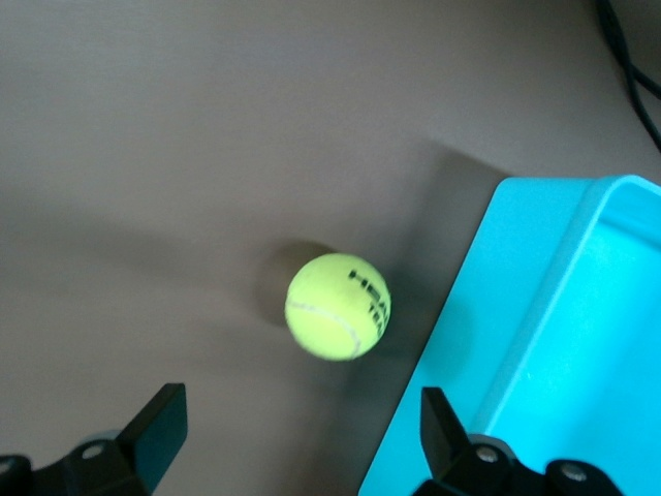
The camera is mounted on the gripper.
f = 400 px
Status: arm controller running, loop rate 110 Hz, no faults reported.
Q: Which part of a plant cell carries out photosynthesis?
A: The chloroplast
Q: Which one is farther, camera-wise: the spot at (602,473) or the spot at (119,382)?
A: the spot at (119,382)
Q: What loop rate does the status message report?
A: The reported loop rate is 110 Hz.
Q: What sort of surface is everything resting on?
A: A plain grey surface
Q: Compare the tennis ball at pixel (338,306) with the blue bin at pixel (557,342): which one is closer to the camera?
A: the tennis ball
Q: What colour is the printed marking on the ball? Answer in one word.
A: Black
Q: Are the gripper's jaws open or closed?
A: The gripper's jaws are open.
